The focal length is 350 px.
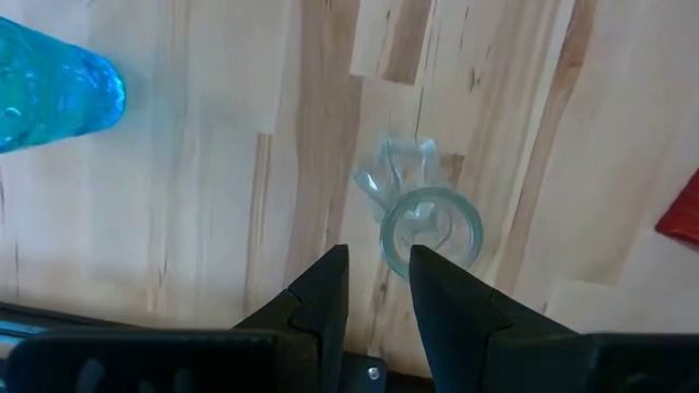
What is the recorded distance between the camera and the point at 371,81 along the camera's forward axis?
23.5cm

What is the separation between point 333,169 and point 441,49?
0.106 metres

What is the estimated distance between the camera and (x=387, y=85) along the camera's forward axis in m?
0.235

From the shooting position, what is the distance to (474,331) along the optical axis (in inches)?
2.49

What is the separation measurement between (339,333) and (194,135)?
0.215 metres

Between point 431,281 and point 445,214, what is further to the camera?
point 445,214

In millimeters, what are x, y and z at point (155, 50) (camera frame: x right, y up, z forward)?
(-133, 101, 237)

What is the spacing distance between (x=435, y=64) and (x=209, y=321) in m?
0.257

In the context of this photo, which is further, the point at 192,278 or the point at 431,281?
the point at 192,278

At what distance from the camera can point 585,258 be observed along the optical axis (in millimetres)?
256

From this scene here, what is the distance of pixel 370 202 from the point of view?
10.00 inches

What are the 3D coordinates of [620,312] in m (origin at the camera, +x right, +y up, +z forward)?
(0.203, -0.086, 0.265)

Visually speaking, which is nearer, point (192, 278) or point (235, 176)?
point (235, 176)

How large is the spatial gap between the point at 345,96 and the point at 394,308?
0.530ft

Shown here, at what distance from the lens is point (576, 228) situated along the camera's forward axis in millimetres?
251

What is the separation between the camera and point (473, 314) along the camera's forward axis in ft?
0.211

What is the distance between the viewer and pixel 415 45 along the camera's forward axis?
0.228 meters

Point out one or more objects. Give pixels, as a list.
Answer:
- clear vase (421, 218)
